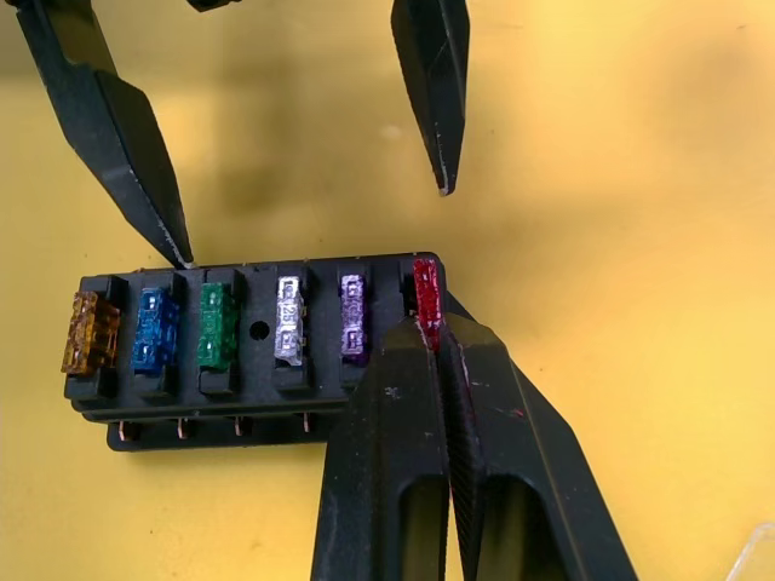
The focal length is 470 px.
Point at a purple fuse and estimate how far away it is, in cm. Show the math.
Pixel: (354, 283)
Endpoints: (352, 275), (354, 362)
Apparent size = √((354 − 352)² + (362 − 275)²) = 87 px
Physical size ≈ 2.0 cm
Distance from the camera = focal length × physical size / apparent size = 470 × 2.0 / 87 = 10.8 cm
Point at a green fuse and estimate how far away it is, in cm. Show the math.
Pixel: (216, 351)
Endpoints: (216, 368), (219, 283)
Apparent size = √((219 − 216)² + (368 − 283)²) = 85 px
Physical size ≈ 1.9 cm
Distance from the camera = focal length × physical size / apparent size = 470 × 1.9 / 85 = 10.5 cm
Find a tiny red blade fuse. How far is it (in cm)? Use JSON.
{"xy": [426, 275], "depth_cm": 10.7}
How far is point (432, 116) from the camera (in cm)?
12.1
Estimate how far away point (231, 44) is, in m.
0.173
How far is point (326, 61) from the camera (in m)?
0.171
